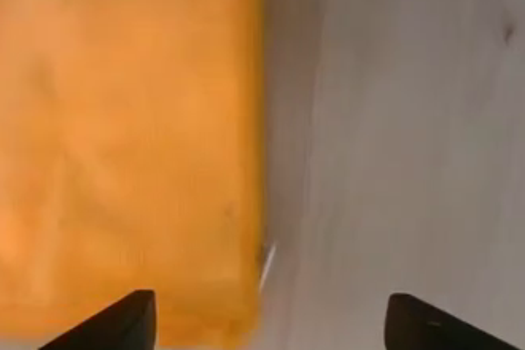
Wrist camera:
how much sideways and how much vertical for the gripper to target the orange towel near (16,91)
[inches] Round it. Answer: Left: 4 inches / up: 2 inches.
Ignoring left-right and up-down, how far ahead of the fingers along the tool axis is the orange towel near (16,91)? [inches] Round it. Answer: 4 inches.
